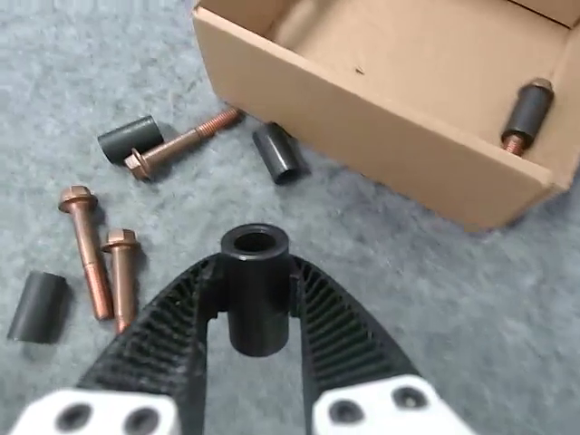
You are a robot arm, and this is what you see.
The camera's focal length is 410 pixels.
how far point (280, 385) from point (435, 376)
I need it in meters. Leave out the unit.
0.077
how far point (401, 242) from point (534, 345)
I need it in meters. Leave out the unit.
0.083
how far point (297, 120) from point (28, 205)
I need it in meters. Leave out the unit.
0.168
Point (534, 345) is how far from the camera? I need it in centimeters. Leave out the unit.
21.0
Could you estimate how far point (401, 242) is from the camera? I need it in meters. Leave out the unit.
0.230
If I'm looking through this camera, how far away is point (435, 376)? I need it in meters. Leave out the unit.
0.204
